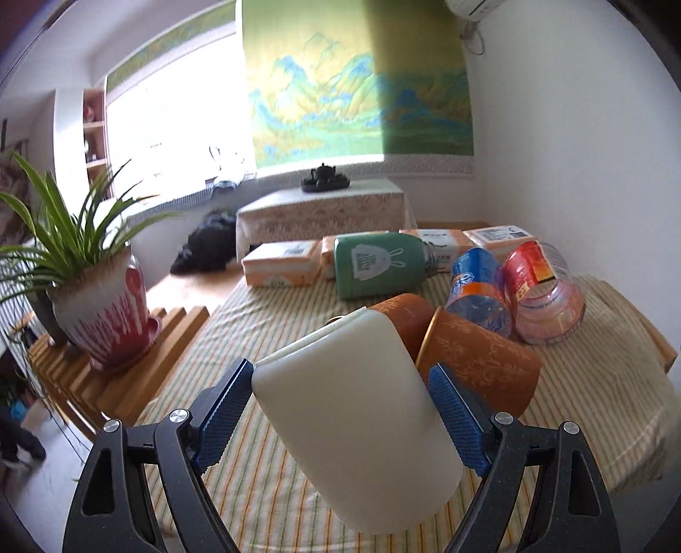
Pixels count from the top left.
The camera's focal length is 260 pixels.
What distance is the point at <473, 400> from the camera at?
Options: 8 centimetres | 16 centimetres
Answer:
8 centimetres
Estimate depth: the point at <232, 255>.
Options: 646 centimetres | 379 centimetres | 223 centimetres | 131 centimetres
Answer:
131 centimetres
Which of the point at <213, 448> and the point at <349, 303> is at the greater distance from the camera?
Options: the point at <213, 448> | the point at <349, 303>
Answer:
the point at <349, 303>
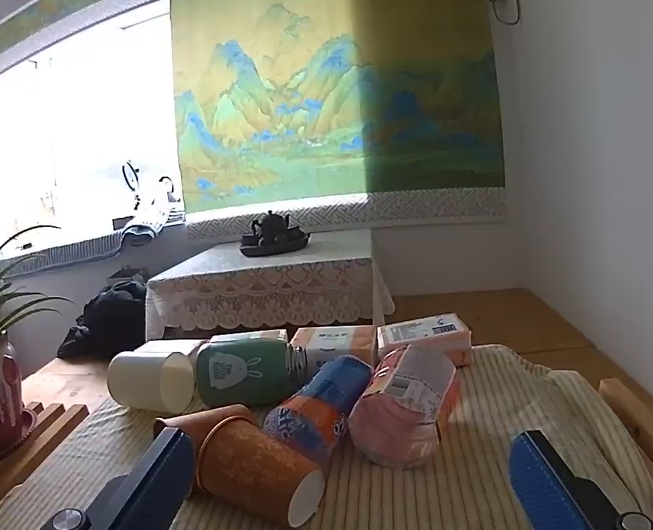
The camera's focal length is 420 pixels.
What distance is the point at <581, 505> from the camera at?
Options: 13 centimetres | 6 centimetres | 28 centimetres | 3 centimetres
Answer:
6 centimetres
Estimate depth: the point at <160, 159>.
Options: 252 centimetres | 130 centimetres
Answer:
252 centimetres
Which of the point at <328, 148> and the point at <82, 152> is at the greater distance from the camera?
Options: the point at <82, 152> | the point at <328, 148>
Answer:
the point at <82, 152>
